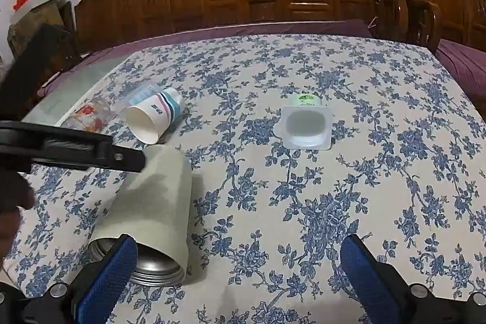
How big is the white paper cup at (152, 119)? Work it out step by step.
True size ≈ 9.8 cm
Opposite edges: (131, 131), (183, 103)
Apparent size = sqrt((183 - 131)^2 + (131 - 103)^2) = 59 px
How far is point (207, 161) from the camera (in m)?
0.34
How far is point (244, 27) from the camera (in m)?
1.15
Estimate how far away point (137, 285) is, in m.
0.23
